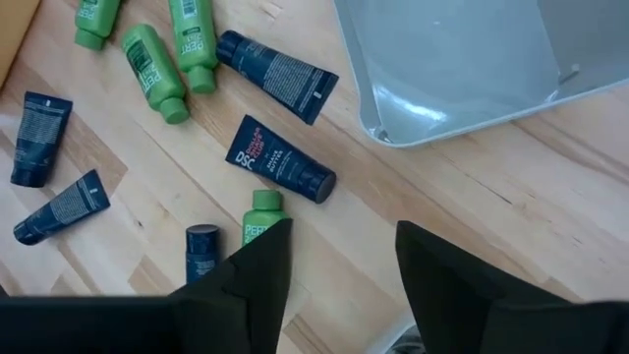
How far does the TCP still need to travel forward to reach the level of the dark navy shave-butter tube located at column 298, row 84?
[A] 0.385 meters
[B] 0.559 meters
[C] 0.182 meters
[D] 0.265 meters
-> C
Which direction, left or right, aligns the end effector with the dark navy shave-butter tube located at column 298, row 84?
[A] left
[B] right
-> A
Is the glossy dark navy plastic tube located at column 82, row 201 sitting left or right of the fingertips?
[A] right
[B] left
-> B
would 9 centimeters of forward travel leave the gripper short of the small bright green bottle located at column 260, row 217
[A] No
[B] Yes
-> B
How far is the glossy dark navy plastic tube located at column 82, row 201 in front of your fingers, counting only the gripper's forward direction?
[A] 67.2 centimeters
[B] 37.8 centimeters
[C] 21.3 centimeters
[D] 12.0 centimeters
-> C
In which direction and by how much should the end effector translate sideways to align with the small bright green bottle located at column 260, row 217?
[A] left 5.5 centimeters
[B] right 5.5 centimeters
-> A
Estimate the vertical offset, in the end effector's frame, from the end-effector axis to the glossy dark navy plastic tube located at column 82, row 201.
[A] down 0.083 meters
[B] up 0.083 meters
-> A
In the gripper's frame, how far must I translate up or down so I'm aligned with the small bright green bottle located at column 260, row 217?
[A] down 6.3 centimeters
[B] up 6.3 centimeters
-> A
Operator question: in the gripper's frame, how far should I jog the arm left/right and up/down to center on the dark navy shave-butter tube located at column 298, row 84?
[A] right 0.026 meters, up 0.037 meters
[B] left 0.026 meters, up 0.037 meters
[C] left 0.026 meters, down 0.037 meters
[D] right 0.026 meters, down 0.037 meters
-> B
